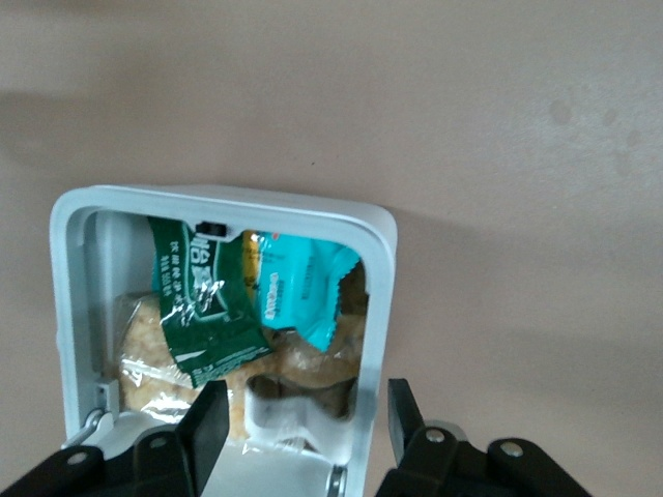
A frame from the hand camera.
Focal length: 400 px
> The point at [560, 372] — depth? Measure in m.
Maybe 0.260 m.
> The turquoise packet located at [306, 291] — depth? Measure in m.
Maybe 0.167 m.
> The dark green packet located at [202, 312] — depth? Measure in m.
Maybe 0.184 m.
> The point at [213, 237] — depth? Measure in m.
Maybe 0.165 m.
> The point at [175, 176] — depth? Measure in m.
Maybe 0.294 m.
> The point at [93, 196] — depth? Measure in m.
Maybe 0.168 m.
